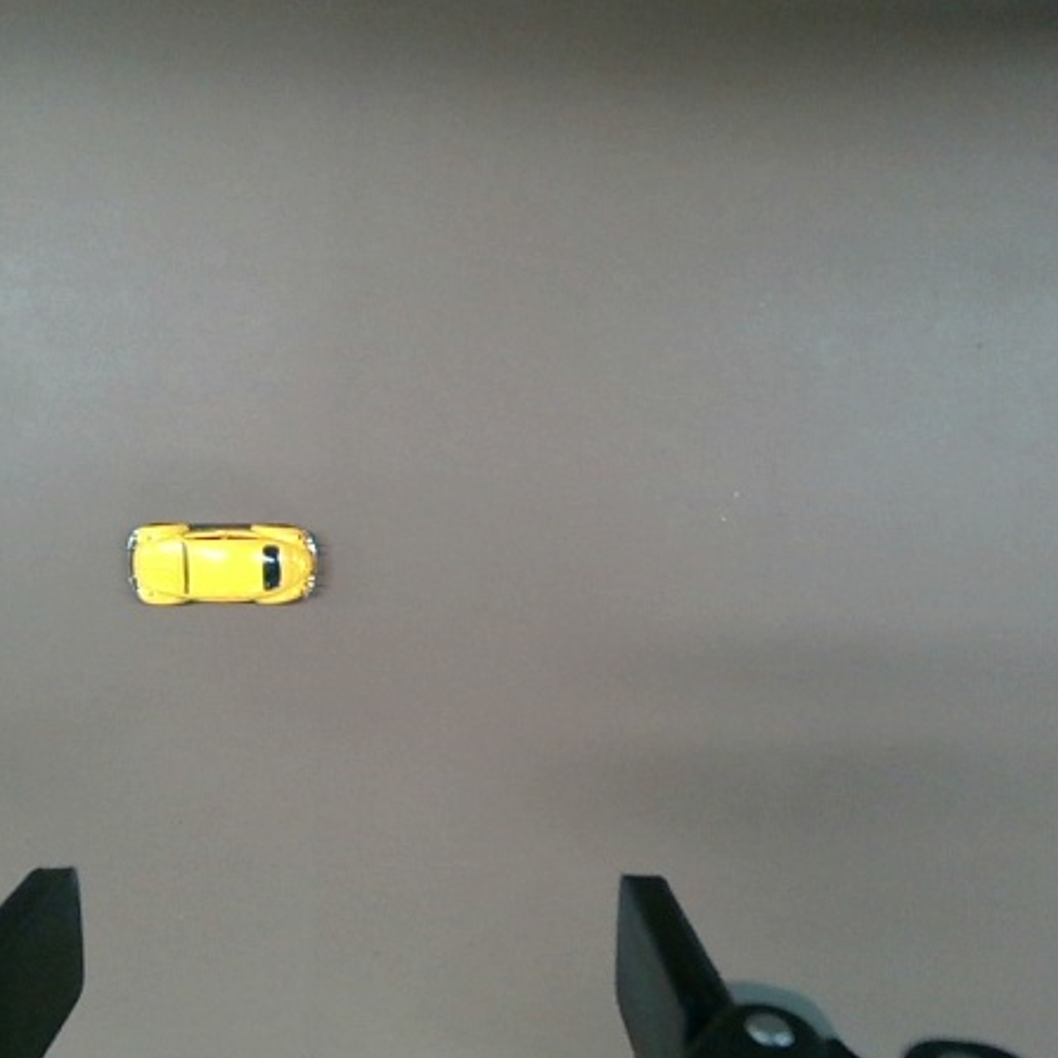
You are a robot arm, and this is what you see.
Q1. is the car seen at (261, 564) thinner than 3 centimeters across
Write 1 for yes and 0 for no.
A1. 0

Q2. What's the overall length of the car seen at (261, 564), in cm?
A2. Roughly 10.9 centimeters at its longest.

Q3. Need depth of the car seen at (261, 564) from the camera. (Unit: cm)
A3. Looks like 52.2 centimeters.

